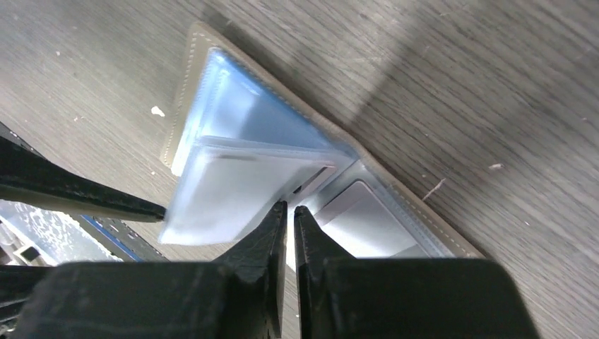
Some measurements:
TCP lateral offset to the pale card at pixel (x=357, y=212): Right: 0.031 m
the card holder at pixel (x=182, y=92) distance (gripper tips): 0.082 m
